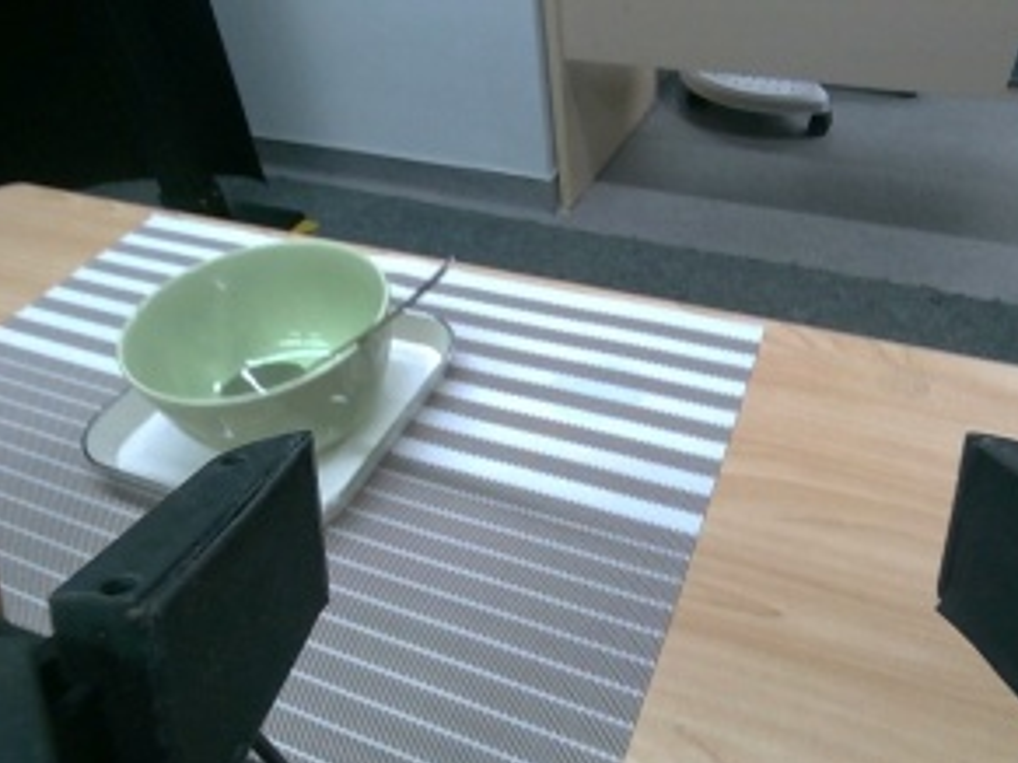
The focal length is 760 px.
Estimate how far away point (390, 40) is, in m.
1.57
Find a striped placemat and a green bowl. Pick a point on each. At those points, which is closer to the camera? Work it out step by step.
Striped placemat: at (512, 537), depth ≈ 33.1 cm
Green bowl: at (229, 341), depth ≈ 39.3 cm
Comparison: 33.1 < 39.3
Closer: striped placemat
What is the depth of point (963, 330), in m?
1.30
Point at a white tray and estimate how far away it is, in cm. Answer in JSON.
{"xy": [141, 449], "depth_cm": 38.2}
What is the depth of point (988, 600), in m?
0.09
